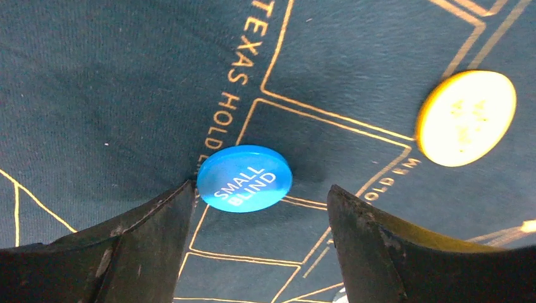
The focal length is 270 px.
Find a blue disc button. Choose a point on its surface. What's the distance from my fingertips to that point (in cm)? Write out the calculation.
Where the fingertips would meet: pixel (258, 186), depth ≈ 14.9 cm
Blue disc button: pixel (244, 176), depth ≈ 13.9 cm
Forward = object depth - fingertip depth = 13.9 - 14.9 = -1.0 cm
Right of the fingertips ≈ -0.7 cm
Down from the fingertips ≈ -0.6 cm
Distance = sqrt(forward^2 + right^2 + down^2) = sqrt((-1.0)^2 + (-0.7)^2 + (-0.6)^2) = 1.4 cm
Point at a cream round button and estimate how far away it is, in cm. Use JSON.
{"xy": [466, 115], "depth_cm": 13.6}
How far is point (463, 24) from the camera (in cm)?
11.8
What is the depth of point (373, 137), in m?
0.144
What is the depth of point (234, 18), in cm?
10.3
